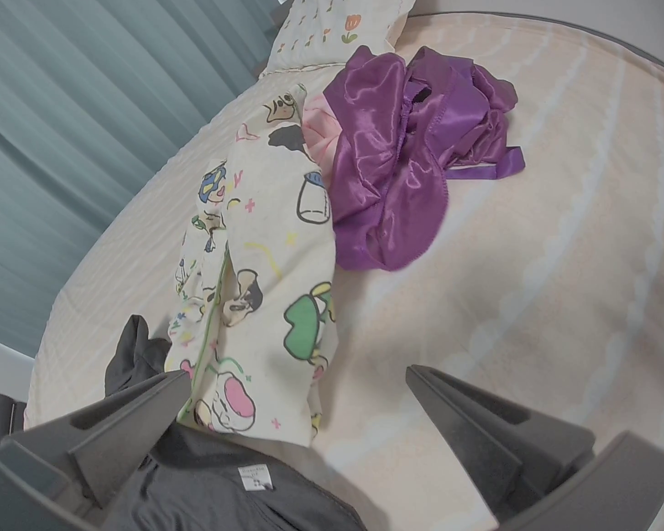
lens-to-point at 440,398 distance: 7 cm.
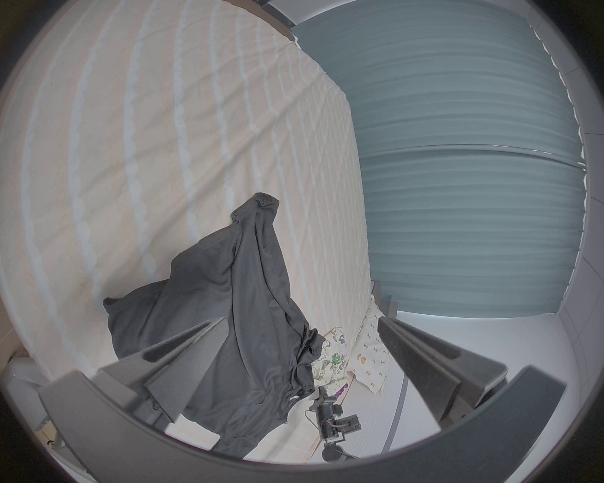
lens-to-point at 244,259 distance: 28 cm.
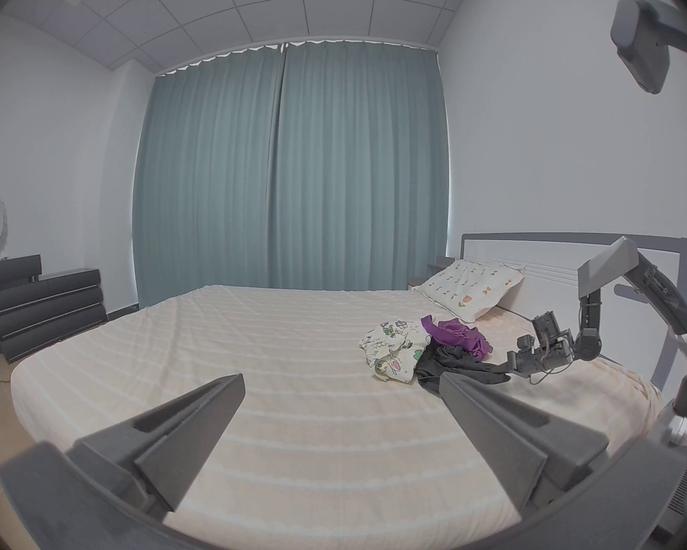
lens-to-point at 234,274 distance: 190 cm.
